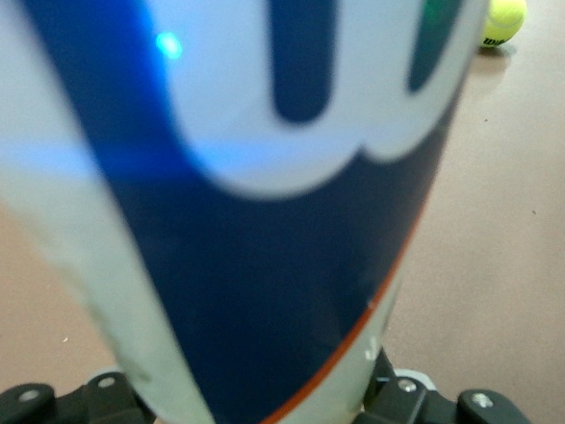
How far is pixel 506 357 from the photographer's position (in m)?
0.183

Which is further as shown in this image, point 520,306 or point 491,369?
point 520,306

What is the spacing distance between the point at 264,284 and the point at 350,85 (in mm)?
54

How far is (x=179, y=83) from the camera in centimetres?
8.5

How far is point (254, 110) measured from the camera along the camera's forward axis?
89 mm

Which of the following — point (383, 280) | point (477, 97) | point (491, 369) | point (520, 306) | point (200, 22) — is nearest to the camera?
point (200, 22)

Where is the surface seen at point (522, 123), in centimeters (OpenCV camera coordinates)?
(22.4, -8.3, 34.2)

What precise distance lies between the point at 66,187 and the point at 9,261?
0.194 metres

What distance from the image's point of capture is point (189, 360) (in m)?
0.102

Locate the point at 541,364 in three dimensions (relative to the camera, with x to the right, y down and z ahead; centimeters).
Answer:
(12.8, 7.6, 17.9)

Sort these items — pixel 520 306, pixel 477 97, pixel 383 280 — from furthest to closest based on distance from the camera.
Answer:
pixel 477 97 → pixel 520 306 → pixel 383 280

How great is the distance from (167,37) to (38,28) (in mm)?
27

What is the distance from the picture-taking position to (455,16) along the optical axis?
0.100 metres

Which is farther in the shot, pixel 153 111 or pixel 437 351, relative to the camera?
pixel 437 351

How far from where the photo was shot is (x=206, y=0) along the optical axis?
0.078 m

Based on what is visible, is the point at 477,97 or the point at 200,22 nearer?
the point at 200,22

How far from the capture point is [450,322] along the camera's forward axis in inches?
7.80

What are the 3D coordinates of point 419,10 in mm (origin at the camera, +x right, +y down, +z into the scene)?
(33, -49, 89)

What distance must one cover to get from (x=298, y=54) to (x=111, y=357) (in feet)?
0.589

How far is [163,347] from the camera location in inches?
4.12

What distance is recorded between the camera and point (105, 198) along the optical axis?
92mm

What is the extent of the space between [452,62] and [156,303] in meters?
0.108

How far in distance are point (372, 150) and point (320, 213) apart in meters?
0.023
